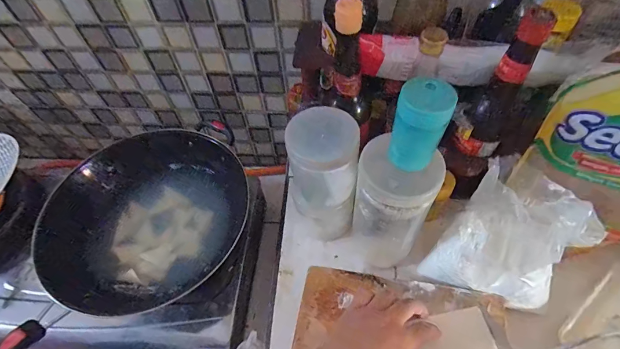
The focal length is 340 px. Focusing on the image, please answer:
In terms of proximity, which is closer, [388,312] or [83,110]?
[388,312]

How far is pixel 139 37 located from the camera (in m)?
0.599

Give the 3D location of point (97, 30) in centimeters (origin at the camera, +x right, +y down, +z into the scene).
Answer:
(-37.6, -25.5, 59.8)

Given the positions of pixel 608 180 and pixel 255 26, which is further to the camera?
pixel 255 26

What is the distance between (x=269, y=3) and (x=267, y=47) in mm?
80

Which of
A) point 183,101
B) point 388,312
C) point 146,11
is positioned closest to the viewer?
point 388,312

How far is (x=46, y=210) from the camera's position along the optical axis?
0.563m

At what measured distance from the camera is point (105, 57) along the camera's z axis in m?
0.657

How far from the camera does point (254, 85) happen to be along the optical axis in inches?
26.13

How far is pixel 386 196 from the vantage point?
350 mm

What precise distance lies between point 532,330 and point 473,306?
0.120m

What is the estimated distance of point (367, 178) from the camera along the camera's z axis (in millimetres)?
362

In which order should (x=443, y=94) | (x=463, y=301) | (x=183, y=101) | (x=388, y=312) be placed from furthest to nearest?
(x=183, y=101) > (x=463, y=301) > (x=388, y=312) > (x=443, y=94)

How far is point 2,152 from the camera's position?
2.253 feet

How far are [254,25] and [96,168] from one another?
1.269ft

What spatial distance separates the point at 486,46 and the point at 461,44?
3.7cm

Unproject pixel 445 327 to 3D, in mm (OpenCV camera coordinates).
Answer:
(162, 182, 402)

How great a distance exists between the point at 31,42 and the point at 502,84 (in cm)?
80.4

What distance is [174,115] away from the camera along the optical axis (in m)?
0.746

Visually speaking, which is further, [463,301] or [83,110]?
[83,110]

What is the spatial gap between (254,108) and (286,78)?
116 millimetres

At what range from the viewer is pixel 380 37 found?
0.428 m

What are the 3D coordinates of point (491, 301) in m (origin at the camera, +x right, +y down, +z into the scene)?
(0.225, 0.157, 0.419)
